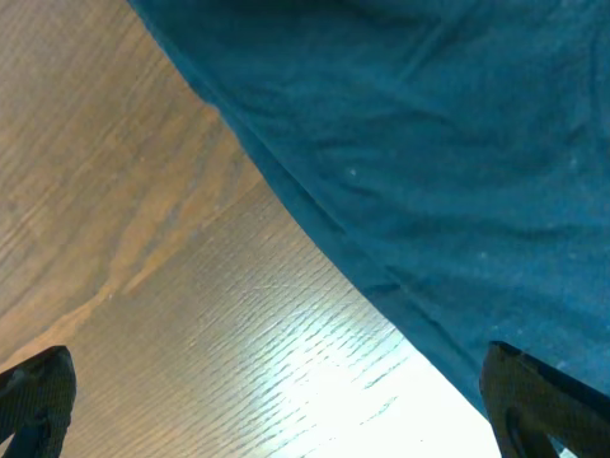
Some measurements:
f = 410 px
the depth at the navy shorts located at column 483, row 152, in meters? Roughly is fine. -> That's 0.23 m.
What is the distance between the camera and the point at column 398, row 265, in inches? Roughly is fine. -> The point at column 398, row 265 sits about 10 in away.
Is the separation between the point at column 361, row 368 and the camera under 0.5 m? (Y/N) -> Y
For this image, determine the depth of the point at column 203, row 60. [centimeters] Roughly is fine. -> Somewhere near 24 cm.
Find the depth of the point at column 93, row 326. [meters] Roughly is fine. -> The camera is 0.29 m from the point at column 93, row 326.
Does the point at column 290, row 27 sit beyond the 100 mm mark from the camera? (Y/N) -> Y
